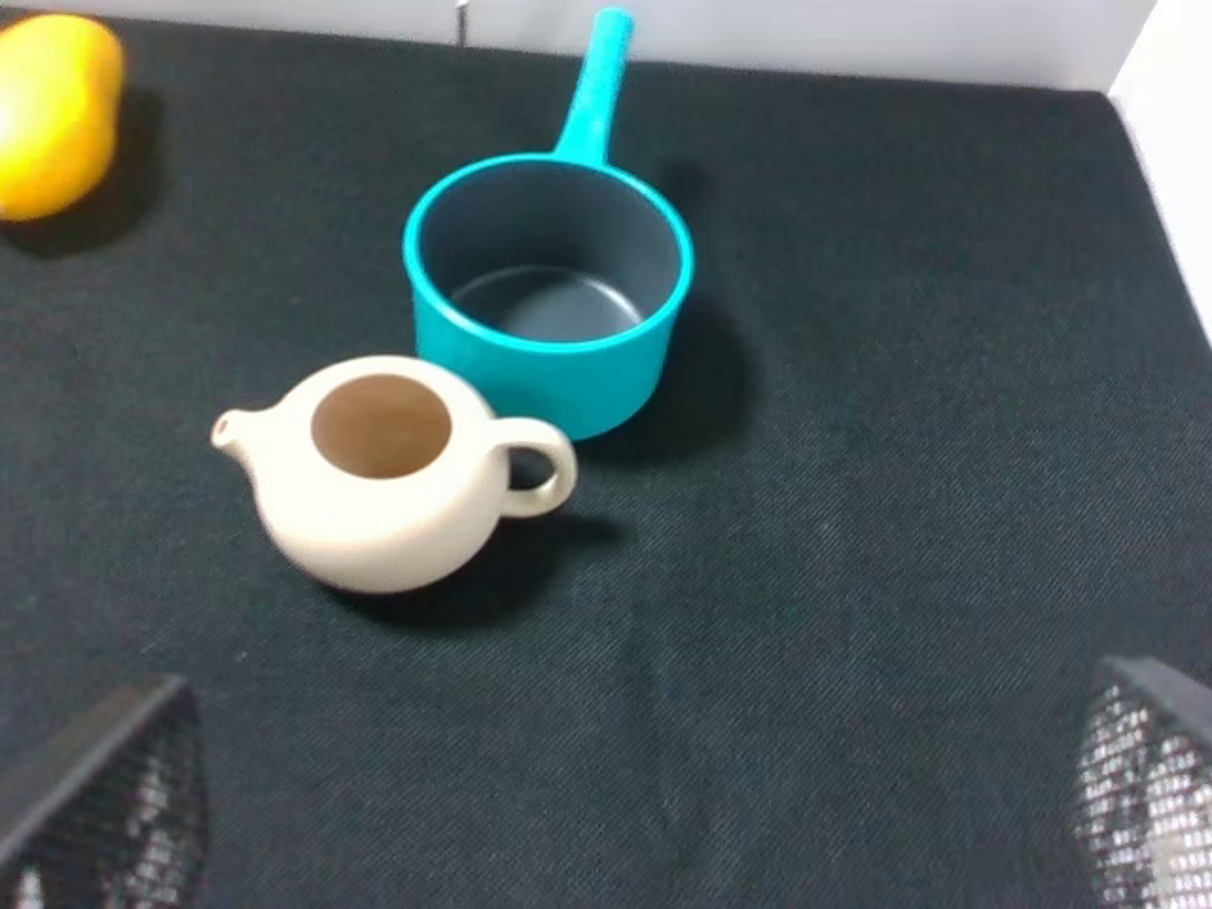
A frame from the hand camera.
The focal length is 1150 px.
Width-wise, the beige teapot comes in at 86mm.
